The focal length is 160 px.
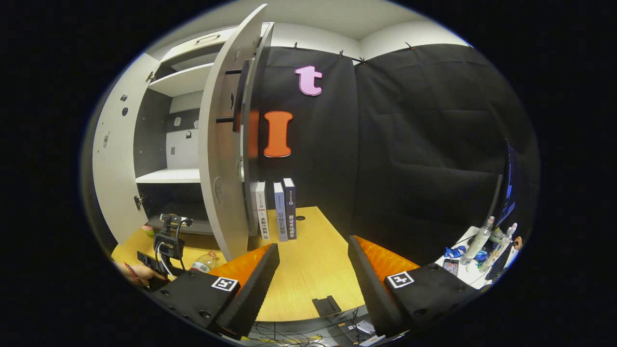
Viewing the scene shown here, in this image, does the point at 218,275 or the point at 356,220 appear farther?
the point at 356,220

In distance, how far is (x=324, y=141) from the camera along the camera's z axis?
0.963 meters

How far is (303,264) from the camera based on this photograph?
484mm

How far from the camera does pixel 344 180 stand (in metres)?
1.048

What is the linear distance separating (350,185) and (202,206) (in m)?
0.940

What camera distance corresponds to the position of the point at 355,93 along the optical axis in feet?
3.054

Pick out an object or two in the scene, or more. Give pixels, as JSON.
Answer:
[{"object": "bottle", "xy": [205, 263]}]

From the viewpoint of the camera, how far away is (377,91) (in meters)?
0.826

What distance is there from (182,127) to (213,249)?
0.675 metres

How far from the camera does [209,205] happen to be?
0.597ft

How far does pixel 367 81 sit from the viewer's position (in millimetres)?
864

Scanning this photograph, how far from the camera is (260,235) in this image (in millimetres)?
650

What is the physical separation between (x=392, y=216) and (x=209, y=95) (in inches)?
41.21

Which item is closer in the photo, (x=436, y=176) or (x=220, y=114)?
(x=220, y=114)

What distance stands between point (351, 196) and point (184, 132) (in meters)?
1.147

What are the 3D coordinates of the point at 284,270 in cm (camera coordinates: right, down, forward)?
(-8.4, 37.2, 44.2)

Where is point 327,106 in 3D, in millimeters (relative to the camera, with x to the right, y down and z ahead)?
(122, -533, 916)
